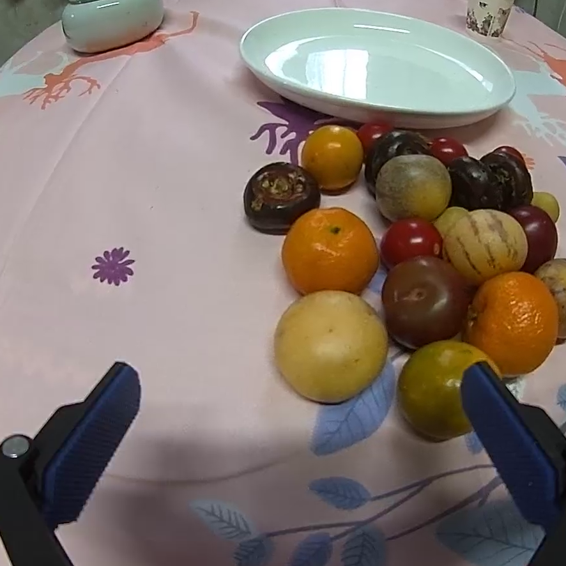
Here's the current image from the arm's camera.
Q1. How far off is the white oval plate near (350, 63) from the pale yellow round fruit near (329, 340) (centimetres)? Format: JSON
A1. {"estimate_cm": 30.5}

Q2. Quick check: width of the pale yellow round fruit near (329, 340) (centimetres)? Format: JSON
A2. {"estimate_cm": 4.4}

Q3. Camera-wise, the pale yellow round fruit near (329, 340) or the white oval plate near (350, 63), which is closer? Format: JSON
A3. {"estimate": "pale yellow round fruit"}

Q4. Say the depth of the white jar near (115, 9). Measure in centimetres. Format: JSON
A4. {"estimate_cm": 36.4}

